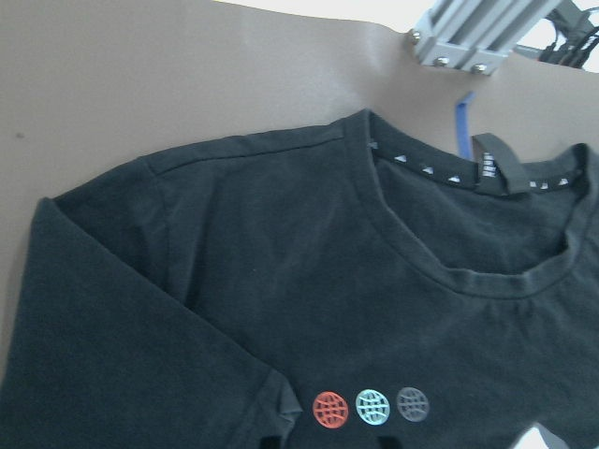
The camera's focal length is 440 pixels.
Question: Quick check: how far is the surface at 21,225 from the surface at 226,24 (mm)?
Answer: 188

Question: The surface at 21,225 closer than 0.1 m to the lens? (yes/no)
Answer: No

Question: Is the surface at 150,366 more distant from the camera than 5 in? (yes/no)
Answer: Yes

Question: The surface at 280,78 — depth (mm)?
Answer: 305

